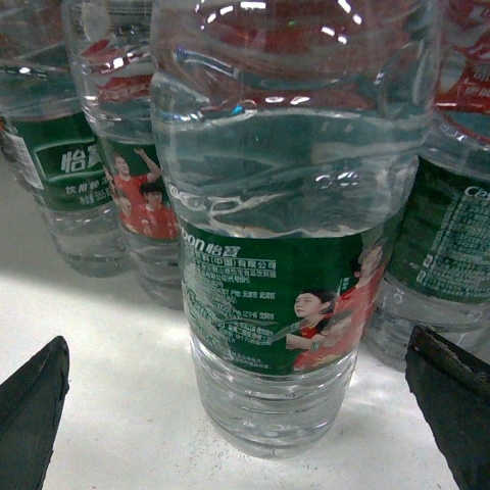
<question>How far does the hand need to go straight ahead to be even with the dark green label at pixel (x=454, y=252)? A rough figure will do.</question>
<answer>About 5 cm</answer>
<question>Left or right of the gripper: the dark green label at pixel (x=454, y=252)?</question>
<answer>Right</answer>
